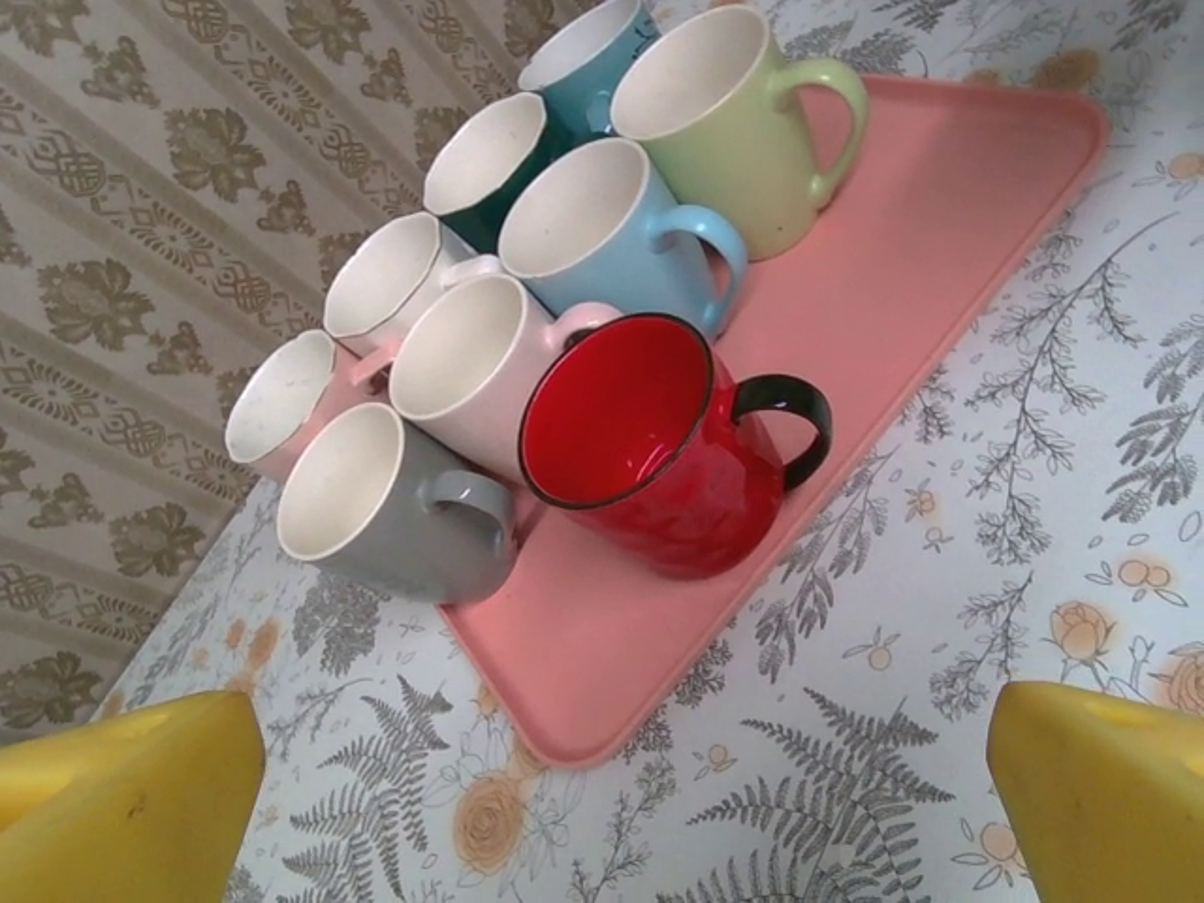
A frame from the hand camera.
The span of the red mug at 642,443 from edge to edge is 7.8 cm.
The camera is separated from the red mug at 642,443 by 34.4 cm.
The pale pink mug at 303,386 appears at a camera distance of 40.4 cm.
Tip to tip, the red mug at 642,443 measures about 11.2 cm.
